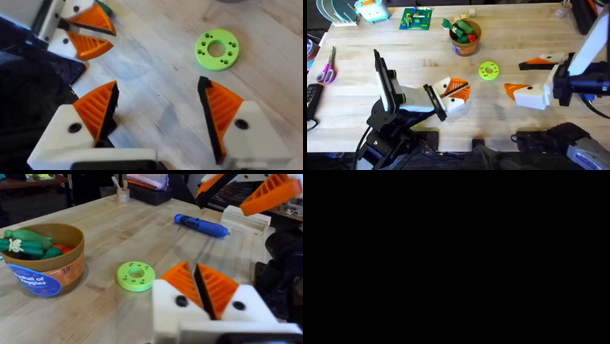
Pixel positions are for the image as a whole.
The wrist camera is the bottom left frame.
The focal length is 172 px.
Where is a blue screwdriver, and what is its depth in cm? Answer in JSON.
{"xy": [201, 225], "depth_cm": 65.8}
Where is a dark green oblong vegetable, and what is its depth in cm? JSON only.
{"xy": [28, 248], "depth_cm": 30.0}
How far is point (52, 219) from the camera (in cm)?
59.9
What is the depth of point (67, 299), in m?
0.339
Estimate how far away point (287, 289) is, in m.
0.389
